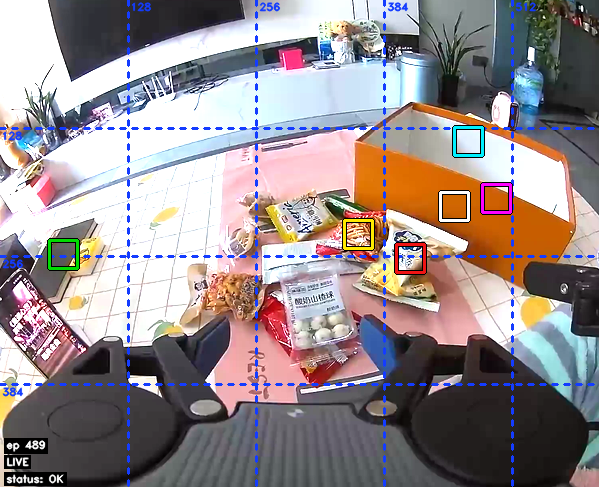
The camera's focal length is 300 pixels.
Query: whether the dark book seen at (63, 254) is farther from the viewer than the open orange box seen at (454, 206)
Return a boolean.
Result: true
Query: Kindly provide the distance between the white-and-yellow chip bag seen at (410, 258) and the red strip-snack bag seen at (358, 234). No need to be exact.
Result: 0.07 m
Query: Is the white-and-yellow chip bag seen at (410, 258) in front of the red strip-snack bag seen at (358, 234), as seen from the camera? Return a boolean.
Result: true
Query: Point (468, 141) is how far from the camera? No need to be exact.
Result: 0.44 m
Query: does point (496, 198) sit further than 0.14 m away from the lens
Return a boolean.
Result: true
